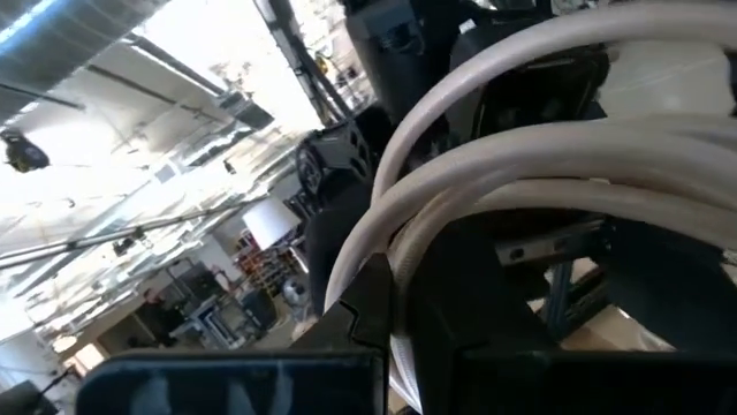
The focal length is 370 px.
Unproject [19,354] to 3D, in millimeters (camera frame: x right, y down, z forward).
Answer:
(-3606, 1469, 3782)

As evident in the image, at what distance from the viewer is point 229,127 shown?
195.02 inches

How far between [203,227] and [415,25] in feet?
18.135

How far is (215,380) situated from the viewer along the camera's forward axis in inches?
1.35

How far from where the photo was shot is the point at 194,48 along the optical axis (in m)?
3.142

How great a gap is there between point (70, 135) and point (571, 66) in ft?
14.410

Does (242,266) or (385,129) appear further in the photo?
(242,266)

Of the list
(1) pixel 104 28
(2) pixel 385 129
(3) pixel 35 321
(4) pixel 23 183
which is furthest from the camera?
(3) pixel 35 321

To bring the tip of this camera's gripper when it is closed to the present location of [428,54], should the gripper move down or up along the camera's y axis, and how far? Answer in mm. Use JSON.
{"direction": "up", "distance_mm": 99}

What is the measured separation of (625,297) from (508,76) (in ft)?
0.349

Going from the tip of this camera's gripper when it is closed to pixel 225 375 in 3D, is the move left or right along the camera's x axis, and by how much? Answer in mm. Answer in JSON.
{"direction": "left", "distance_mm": 24}

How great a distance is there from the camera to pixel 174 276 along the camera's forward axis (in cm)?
508.0

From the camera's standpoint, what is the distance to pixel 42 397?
328.3cm

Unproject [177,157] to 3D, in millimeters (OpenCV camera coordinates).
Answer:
(-2494, -688, 4779)

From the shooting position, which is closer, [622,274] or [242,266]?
[622,274]

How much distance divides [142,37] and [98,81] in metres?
0.780

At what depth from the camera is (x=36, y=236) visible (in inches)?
156.42

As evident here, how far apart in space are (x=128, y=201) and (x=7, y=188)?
140.1cm

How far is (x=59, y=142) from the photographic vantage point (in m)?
3.379

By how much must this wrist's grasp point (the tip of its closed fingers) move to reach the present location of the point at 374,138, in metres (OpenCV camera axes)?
(-0.008, -0.067, 0.142)

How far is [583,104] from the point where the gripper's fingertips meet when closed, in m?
0.107

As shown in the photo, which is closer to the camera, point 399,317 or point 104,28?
point 399,317

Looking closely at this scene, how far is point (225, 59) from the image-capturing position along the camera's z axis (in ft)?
11.631

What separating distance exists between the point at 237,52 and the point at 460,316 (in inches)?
160.10

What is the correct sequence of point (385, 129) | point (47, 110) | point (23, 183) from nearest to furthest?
point (385, 129), point (47, 110), point (23, 183)

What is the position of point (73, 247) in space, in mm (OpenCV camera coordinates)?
(-3437, 420, 4245)

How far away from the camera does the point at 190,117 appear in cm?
441.0
